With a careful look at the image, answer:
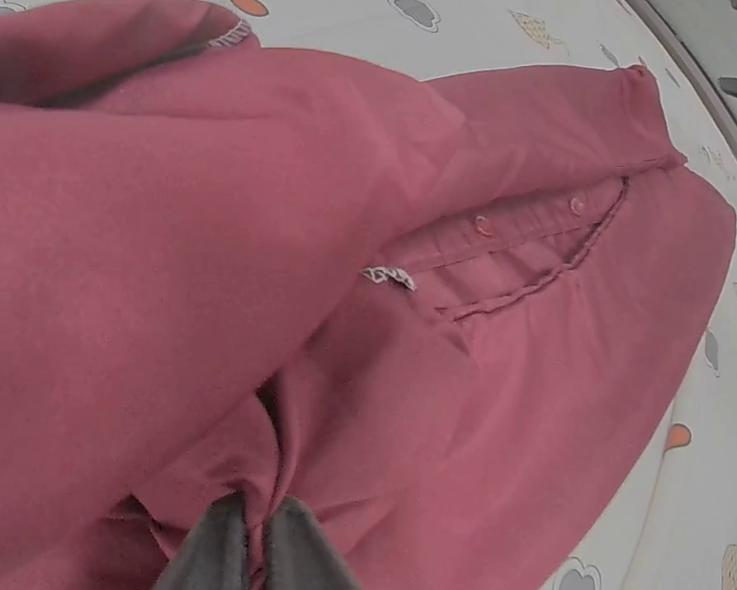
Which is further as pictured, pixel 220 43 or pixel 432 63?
pixel 432 63

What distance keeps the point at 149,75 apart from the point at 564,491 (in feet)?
0.696

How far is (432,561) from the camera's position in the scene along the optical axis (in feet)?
0.450

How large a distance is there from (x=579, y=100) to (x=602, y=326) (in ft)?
0.513

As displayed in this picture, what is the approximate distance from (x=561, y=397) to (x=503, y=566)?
0.261 ft

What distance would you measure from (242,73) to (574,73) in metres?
0.292

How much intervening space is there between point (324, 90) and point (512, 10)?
391mm

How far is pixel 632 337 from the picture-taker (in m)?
0.234

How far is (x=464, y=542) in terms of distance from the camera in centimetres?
14.7

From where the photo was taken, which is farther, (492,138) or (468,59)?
(468,59)

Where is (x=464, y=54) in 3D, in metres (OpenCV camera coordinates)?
(0.076, -0.170, 0.289)

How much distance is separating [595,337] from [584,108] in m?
0.158

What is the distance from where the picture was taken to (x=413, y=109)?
0.363 feet

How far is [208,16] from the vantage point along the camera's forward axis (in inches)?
3.61

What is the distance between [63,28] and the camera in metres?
0.073

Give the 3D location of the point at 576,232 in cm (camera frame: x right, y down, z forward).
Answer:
(12.7, -3.6, 25.6)

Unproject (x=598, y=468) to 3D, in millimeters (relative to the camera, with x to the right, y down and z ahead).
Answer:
(109, 78, 188)

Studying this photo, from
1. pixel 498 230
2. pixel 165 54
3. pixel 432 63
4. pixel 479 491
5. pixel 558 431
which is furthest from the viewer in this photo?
pixel 432 63

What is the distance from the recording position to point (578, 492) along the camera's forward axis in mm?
178

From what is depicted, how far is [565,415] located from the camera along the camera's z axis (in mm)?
194

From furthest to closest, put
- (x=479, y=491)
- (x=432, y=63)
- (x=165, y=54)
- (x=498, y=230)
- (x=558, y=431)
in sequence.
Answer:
1. (x=432, y=63)
2. (x=498, y=230)
3. (x=558, y=431)
4. (x=479, y=491)
5. (x=165, y=54)

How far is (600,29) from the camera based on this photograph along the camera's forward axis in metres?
0.512

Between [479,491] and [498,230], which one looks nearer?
[479,491]
